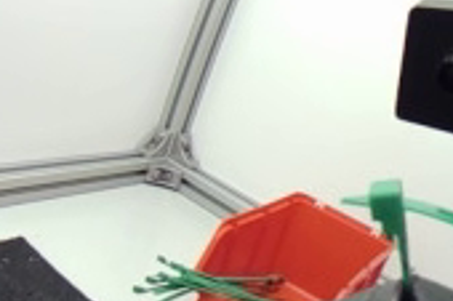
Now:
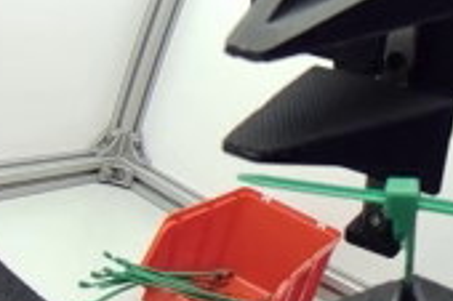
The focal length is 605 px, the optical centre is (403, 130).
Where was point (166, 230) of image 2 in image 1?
[221, 235]
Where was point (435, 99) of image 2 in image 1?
moved
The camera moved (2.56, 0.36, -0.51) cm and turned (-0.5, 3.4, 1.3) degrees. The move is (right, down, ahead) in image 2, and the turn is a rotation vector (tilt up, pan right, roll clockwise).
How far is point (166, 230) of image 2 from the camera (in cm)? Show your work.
Match in image 1: (221, 235)
Lens distortion: too large to triangulate
Depth by eye ≈ 56.6 cm
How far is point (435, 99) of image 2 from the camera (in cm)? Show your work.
Match in image 1: it moved, so can't triangulate
Depth by eye ≈ 18.0 cm
